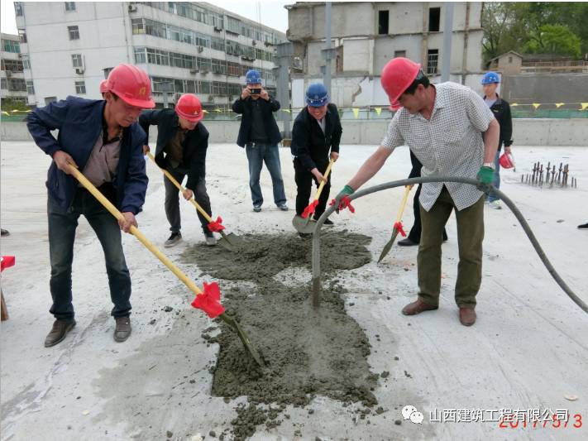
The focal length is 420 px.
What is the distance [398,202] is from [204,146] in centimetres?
326

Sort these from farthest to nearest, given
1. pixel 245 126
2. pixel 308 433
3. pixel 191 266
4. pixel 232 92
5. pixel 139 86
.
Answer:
1. pixel 232 92
2. pixel 245 126
3. pixel 191 266
4. pixel 139 86
5. pixel 308 433

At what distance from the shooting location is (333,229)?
5.22 meters

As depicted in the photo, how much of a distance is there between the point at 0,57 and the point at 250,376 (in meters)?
49.4

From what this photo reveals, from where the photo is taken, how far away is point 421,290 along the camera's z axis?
3.18 m

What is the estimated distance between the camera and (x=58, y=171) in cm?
261

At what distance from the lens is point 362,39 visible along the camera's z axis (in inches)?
1225

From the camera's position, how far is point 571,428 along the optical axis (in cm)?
205

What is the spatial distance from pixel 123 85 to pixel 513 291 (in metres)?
3.28

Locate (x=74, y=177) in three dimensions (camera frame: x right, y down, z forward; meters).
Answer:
(-1.36, -0.27, 2.59)

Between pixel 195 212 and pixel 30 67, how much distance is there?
35843 mm

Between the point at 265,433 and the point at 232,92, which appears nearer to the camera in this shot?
the point at 265,433

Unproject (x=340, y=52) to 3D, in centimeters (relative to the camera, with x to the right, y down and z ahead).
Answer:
(352, -1277, 3181)

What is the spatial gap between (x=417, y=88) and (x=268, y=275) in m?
2.12

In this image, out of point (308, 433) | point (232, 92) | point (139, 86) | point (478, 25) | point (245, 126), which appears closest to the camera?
point (308, 433)

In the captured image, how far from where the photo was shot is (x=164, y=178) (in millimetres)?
4715

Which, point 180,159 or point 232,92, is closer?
point 180,159

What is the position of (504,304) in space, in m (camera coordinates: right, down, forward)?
(1.64, 0.65, 3.24)

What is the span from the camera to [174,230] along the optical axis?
15.8ft

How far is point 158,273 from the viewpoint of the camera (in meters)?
3.94

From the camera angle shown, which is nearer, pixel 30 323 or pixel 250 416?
pixel 250 416

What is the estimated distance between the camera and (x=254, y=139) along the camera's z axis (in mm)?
5898

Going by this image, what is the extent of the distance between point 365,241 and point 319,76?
28.7m
